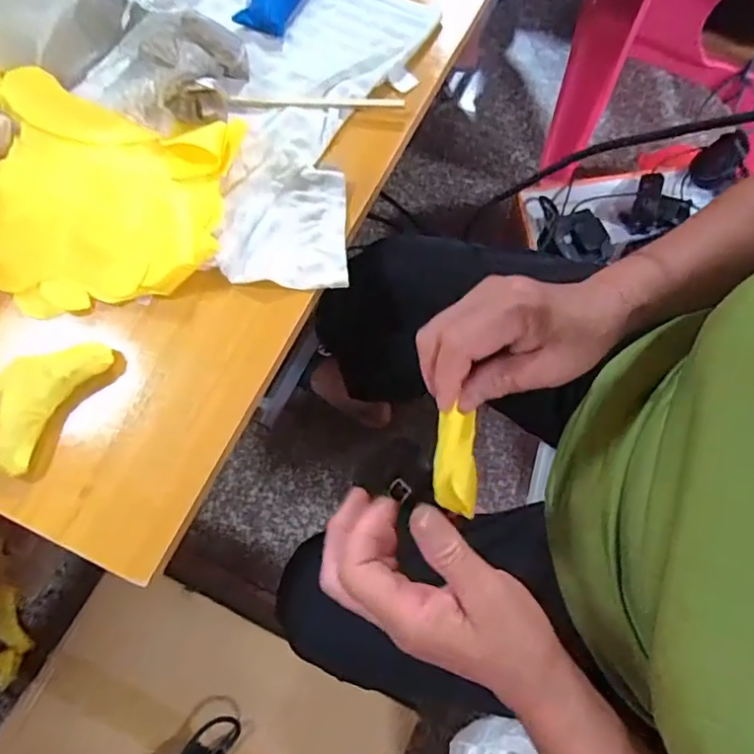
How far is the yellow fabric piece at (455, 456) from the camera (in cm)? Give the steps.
Opposite edges: (455, 407), (455, 514)
True size: about 6.0 cm
Apparent size = 514 - 407 = 107 px
Focal length: about 560 px
Distance from the camera = focal length * true size / apparent size = 560 * 6.0 / 107 = 31.4 cm
